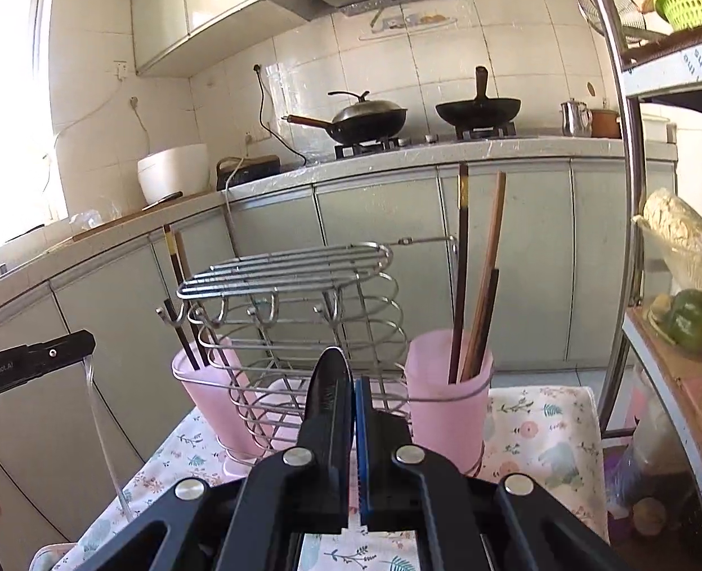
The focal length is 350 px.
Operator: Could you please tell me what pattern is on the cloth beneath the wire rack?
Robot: It has a pattern of flowers and leaves on a pale background.
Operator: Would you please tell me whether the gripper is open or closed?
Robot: The gripper looks closed, with its two fingers close together.
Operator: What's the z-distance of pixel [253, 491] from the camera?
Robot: 6.5 centimeters
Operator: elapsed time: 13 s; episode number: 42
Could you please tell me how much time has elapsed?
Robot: 13 seconds
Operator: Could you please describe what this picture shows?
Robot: A black gripper reaches towards a metal wire rack with pink cups holding chopsticks, set on a cloth-covered surface in a kitchen with pans on the stove behind.
